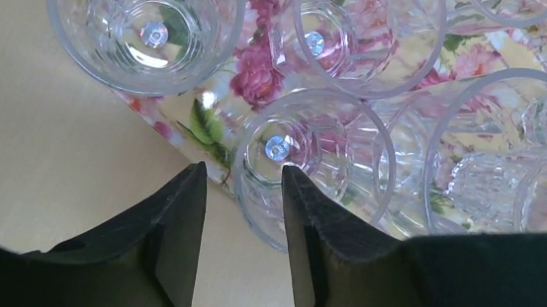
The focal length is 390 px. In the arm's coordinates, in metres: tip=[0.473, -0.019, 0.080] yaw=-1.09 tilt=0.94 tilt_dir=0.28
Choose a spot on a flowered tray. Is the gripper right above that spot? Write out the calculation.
Flowered tray: at (200, 119)
Where the gripper would land: (221, 163)
Offset right in the picture ≈ -0.011 m
Offset up in the picture ≈ 0.023 m
Picture right, in the arm's axes = (cos(yaw), sin(yaw)) = (cos(-1.09), sin(-1.09)) = (0.462, -0.887)
Picture up, in the arm's axes = (-sin(yaw), cos(yaw)) = (0.887, 0.462)
Move = offset right × picture right + offset up × picture up = -0.011 × (0.462, -0.887) + 0.023 × (0.887, 0.462) = (0.015, 0.020) m
New position = tip + move = (0.473, -0.019) + (0.015, 0.020) = (0.488, 0.001) m
Length of the move = √(0.015² + 0.020²) = 0.025 m
Lined up (within 0.02 m)? 0.025 ≥ 0.02, so no
